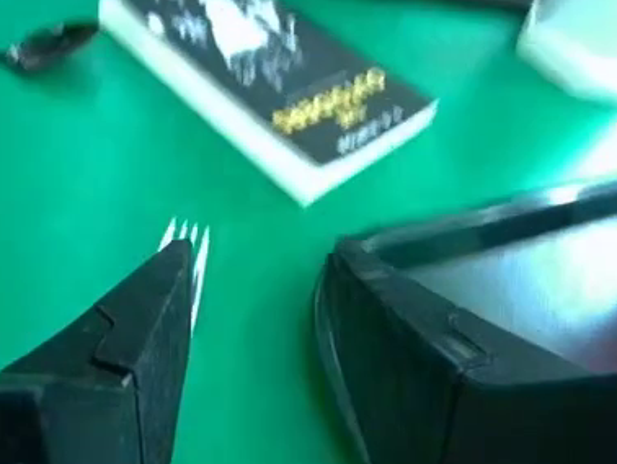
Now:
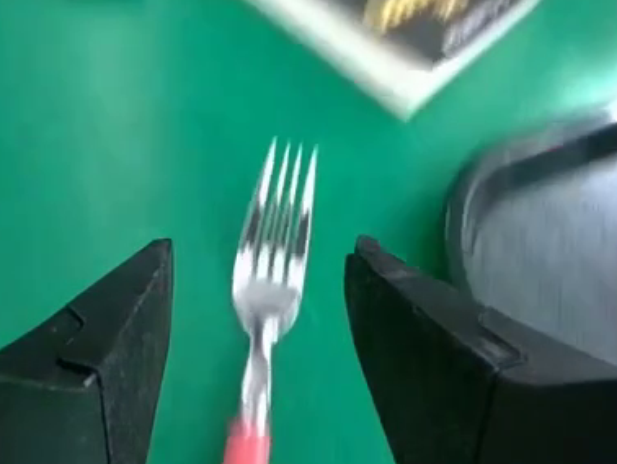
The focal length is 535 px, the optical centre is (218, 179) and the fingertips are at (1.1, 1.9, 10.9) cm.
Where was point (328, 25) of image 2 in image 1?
[244, 125]
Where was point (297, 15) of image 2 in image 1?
[221, 115]
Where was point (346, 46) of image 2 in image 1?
[259, 144]
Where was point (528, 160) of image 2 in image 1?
[423, 242]
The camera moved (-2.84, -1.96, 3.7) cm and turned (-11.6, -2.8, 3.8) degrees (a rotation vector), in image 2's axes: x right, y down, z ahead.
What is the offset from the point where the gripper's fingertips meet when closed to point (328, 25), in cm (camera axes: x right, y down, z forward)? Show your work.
Same point in image 1: (244, 125)
Lens distortion: small
With the camera's turn undone = (244, 125) rotated by (11.6, 2.8, -3.8) degrees = (265, 9)
Parallax in x = 265 - 328 = -63 px
Pixels from centre = 265 - 218 = 47 px
Depth = (focal length · move right - pixels from centre · move ahead) / parallax = (535 · (-2.84) - 47 · 3.7) / (-63) = (-1519.4 - 173.9) / (-63) = -1693.3 / (-63) = 26.9 cm
Right of the camera = (x - centre x) · depth / focal length = (328 - 218) · 26.9 / 535 = 5.5 cm
Down from the camera = (y - centre y) · depth / focal length = (25 - 179) · 26.9 / 535 = -7.7 cm
From the fingertips = (right, down, depth) - fingertips = (5.5, -7.7, 26.9) - (1.1, 1.9, 10.9) = (4.4, -9.6, 16.0) cm
Would the fingertips close on that exact spot? no
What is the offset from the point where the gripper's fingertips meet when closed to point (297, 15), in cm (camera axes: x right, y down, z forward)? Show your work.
Same point in image 1: (221, 115)
Lens distortion: small
With the camera's turn undone = (221, 115) rotated by (11.6, 2.8, -3.8) degrees = (240, 0)
Parallax in x = 240 - 297 = -57 px
Pixels from centre = 240 - 218 = 22 px
Depth = (focal length · move right - pixels from centre · move ahead) / parallax = (535 · (-2.84) - 22 · 3.7) / (-57) = (-1519.4 - 81.4) / (-57) = -1600.8 / (-57) = 28.1 cm
Right of the camera = (x - centre x) · depth / focal length = (297 - 218) · 28.1 / 535 = 4.1 cm
Down from the camera = (y - centre y) · depth / focal length = (15 - 179) · 28.1 / 535 = -8.6 cm
From the fingertips = (right, down, depth) - fingertips = (4.1, -8.6, 28.1) - (1.1, 1.9, 10.9) = (3.0, -10.5, 17.2) cm
Would the fingertips close on that exact spot? no
